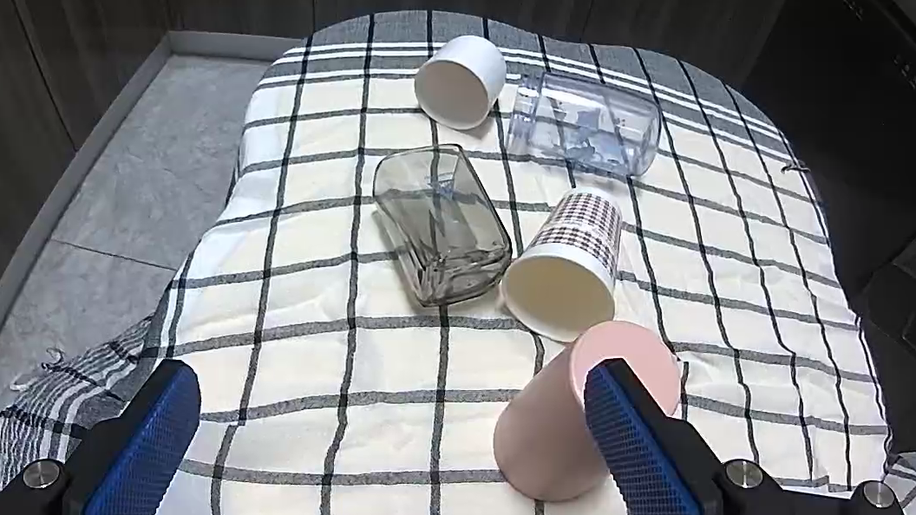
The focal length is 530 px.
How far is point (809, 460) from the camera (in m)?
0.275
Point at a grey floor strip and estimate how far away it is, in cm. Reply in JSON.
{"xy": [87, 239], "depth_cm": 93.8}
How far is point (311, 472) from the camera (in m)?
0.275
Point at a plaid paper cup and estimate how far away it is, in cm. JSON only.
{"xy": [568, 266], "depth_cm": 29.9}
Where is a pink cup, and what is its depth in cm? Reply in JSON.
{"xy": [559, 440], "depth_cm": 22.4}
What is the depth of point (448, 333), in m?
0.338
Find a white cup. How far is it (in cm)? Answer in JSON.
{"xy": [459, 82], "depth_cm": 42.2}
